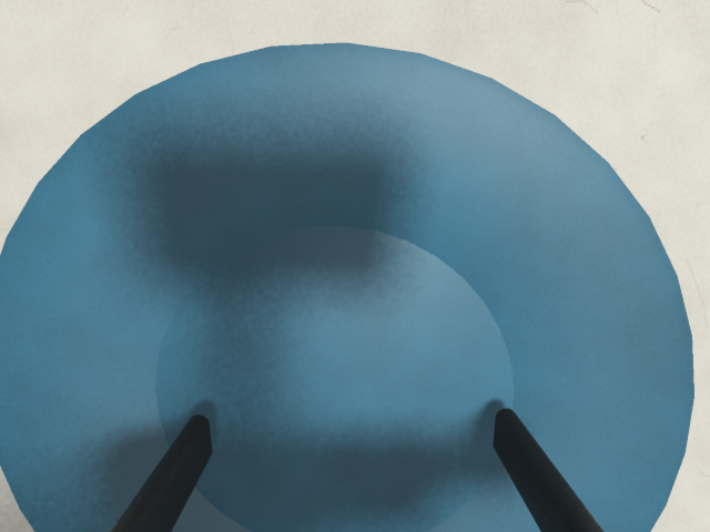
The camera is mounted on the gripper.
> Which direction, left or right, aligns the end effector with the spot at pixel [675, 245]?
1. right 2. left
1
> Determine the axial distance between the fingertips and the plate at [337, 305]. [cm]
0.8 cm.
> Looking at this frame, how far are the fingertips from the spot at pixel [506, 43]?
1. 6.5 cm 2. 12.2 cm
2
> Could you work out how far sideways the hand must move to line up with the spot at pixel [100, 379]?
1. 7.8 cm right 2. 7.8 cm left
2
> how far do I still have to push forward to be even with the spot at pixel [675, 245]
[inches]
0.4 in.
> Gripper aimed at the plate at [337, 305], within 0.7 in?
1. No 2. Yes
1
